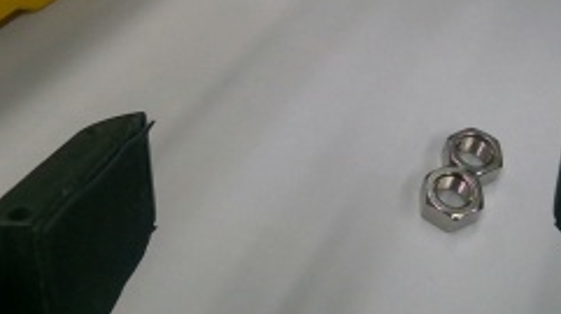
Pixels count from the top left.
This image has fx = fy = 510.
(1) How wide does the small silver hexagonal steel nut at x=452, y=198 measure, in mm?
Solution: ~22 mm.
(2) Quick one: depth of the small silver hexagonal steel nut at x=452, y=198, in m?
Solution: ~0.189 m.
